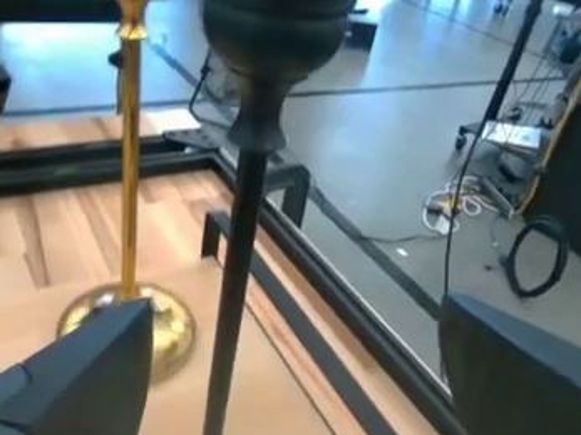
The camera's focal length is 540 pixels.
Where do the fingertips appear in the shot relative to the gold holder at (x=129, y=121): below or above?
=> The fingertips appear below the gold holder at (x=129, y=121) in the shot.
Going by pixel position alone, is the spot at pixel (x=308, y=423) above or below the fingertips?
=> In the picture, the spot at pixel (x=308, y=423) is below the fingertips.
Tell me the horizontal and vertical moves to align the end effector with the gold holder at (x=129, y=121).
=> Adjust 56 mm to the left and 20 mm up.
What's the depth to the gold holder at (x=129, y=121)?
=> About 202 mm from the camera.
